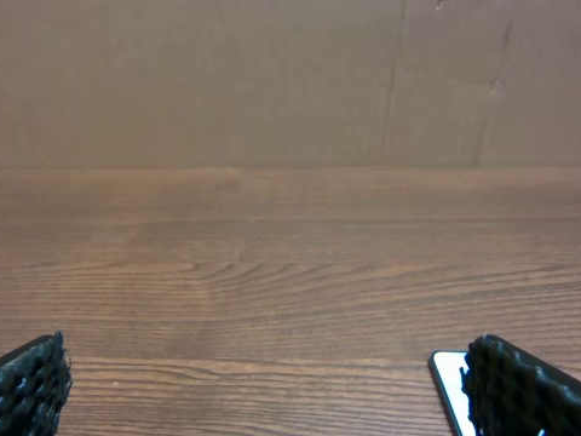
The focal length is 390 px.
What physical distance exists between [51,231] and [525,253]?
1.728 ft

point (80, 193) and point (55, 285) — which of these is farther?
point (80, 193)

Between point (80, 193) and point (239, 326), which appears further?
point (80, 193)

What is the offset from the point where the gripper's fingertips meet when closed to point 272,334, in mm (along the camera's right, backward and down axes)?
(-6, -224, 61)

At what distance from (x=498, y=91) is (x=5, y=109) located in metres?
0.728

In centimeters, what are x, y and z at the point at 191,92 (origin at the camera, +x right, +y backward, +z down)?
(-14.4, -56.0, -18.2)

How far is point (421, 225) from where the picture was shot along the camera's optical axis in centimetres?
47.4

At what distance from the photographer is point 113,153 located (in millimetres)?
596

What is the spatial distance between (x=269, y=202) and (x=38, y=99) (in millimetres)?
384

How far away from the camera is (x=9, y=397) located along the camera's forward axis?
0.071 metres

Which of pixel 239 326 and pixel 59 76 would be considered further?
pixel 59 76

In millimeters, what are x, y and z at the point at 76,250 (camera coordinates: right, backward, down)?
(-233, -409, 35)

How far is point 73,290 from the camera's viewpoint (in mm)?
354

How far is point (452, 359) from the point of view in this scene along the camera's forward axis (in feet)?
0.975

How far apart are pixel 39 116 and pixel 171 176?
0.223 meters

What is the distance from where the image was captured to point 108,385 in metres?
0.269

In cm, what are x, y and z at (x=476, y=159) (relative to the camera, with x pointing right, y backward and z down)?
(28.4, -63.1, -9.1)

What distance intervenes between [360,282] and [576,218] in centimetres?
30.5

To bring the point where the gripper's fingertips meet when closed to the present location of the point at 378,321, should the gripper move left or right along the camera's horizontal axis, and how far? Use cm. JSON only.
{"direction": "right", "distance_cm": 8.2}

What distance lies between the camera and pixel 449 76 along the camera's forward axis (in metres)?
0.570

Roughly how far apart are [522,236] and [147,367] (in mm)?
413

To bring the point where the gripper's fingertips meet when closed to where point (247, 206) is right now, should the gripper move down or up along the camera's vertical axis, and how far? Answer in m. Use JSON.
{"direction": "up", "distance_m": 0.049}

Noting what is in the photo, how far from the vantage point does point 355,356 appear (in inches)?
11.96

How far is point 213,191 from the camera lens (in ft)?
1.766

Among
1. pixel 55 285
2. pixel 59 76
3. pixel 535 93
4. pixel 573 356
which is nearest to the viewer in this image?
pixel 573 356

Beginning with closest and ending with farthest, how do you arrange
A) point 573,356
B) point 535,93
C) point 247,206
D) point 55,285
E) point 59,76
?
point 573,356 → point 55,285 → point 247,206 → point 59,76 → point 535,93

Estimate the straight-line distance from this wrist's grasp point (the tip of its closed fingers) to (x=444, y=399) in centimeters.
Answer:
22.7
